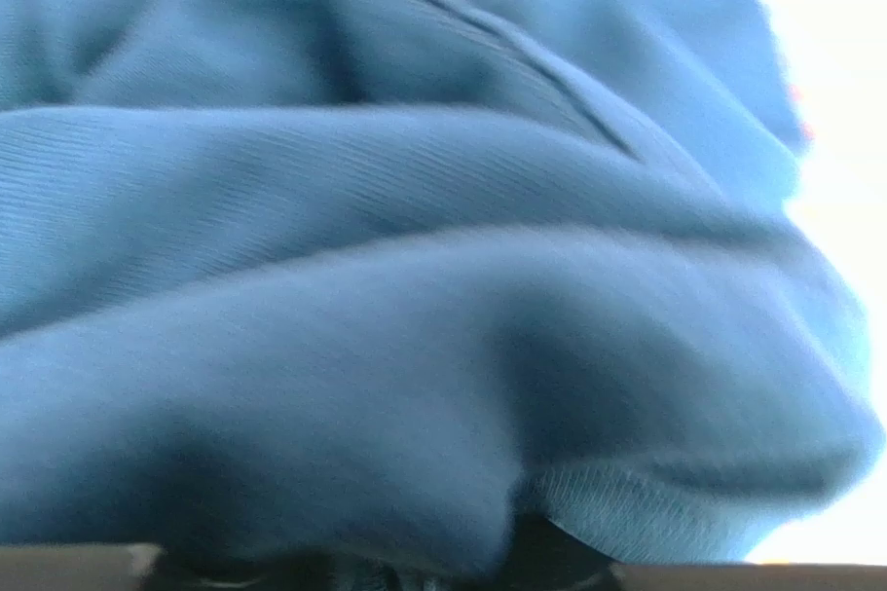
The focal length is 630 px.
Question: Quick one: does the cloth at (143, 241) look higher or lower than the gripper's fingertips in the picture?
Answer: The cloth at (143, 241) is higher in the picture.

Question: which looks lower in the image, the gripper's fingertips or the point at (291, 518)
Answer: The point at (291, 518) is lower in the image.

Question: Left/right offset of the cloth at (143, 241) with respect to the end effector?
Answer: For the cloth at (143, 241): 0.033 m to the left.

